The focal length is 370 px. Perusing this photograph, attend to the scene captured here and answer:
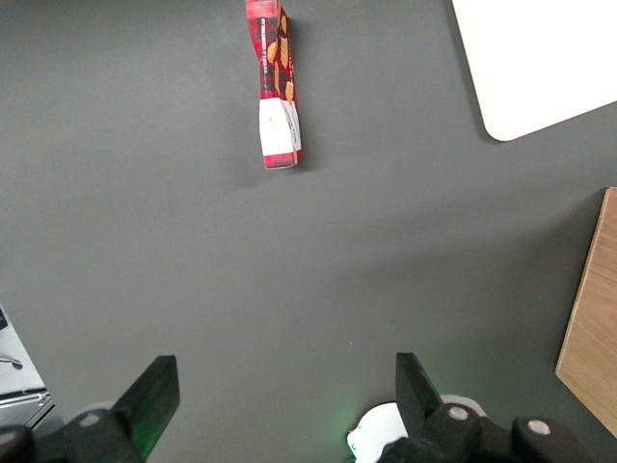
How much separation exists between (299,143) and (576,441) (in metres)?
0.52

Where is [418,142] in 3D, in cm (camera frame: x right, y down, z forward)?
(16.8, -14.7, 58.2)

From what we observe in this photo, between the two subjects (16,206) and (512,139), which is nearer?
(512,139)

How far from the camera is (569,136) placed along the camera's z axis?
564mm

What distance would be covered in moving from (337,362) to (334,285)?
152 mm

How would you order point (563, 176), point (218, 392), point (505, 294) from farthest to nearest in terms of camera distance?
point (218, 392)
point (505, 294)
point (563, 176)

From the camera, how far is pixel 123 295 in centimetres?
67.5

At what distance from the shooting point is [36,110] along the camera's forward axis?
1.962ft

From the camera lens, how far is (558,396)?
685 mm

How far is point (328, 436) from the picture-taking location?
2.406 ft

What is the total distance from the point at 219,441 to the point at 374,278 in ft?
1.52

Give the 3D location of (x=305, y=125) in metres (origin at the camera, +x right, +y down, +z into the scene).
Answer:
(-0.010, -0.173, 0.586)

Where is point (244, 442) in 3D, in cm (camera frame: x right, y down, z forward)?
(-13.5, 41.4, 74.8)

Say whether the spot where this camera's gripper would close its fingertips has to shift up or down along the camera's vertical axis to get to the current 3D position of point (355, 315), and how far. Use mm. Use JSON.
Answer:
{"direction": "down", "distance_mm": 88}

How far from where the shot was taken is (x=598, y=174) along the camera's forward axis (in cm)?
57.6

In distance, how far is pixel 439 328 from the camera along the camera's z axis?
2.160 feet

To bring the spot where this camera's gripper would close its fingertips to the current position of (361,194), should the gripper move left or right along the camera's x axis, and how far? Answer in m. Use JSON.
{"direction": "right", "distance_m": 0.093}

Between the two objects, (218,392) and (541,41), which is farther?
(218,392)

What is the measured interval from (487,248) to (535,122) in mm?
205

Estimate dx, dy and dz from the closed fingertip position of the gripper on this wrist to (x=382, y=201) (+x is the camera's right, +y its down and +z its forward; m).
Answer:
(0.127, -0.110, 0.443)

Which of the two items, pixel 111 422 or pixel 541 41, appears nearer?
pixel 111 422

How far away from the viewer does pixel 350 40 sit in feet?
1.83

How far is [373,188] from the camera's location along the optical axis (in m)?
0.60

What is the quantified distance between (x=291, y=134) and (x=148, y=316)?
43.1 cm

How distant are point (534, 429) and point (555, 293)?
0.65m

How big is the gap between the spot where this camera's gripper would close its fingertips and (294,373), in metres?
0.57

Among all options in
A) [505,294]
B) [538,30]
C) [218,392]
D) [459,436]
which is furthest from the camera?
[218,392]
